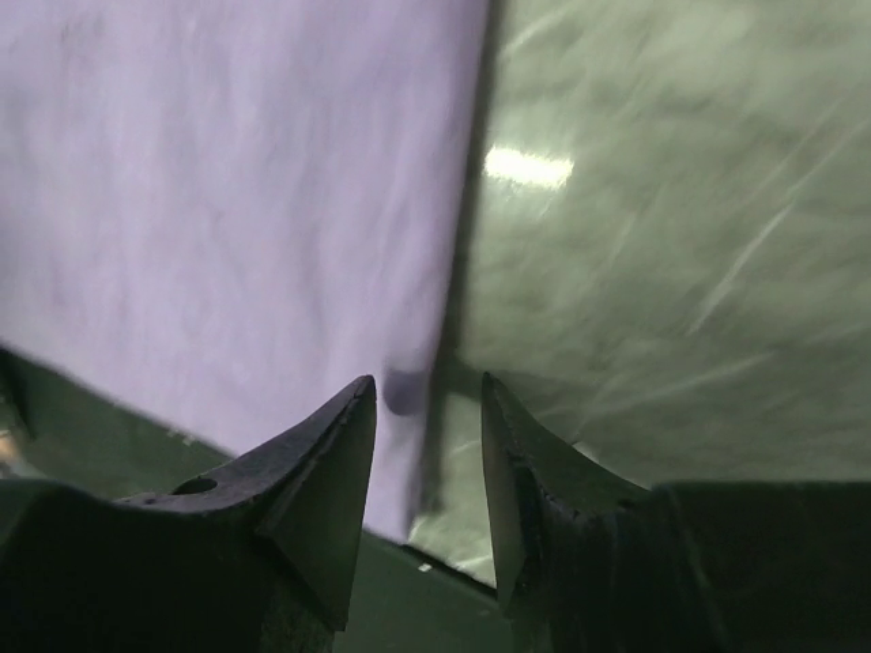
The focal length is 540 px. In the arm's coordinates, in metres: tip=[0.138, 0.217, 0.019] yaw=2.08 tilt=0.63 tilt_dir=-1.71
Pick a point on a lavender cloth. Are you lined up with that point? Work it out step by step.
Lavender cloth: pixel (232, 173)
Going straight down, the gripper lands at: (443, 373)
Error right in the image ~ -0.067 m
Error up in the image ~ 0.051 m
Image right, in the arm's axes = (cos(yaw), sin(yaw)) = (cos(2.08), sin(2.08)) = (-0.487, 0.873)
Image up, in the arm's axes = (-sin(yaw), cos(yaw)) = (-0.873, -0.487)
Move = error right * image right + error up * image up = -0.067 * (-0.487, 0.873) + 0.051 * (-0.873, -0.487) = (-0.012, -0.083) m
Goal = tip + move = (0.138, 0.217) + (-0.012, -0.083) = (0.126, 0.134) m
Distance to move = sqrt((-0.012)**2 + (-0.083)**2) = 0.084 m
Lined up (within 0.02 m)? 0.084 >= 0.02, so no
